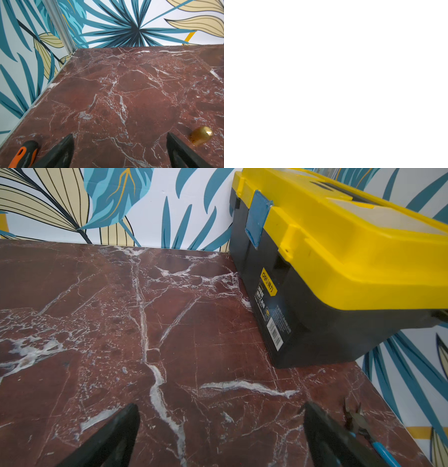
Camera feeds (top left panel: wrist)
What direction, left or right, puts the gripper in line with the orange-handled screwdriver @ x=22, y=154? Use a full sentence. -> In the photo, the orange-handled screwdriver @ x=22, y=154 is found to the left of the gripper.
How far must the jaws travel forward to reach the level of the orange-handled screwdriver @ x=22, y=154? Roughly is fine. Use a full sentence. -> Projected onto the approach axis, the distance from the fingertips to the orange-handled screwdriver @ x=22, y=154 comes to 0.02 m.
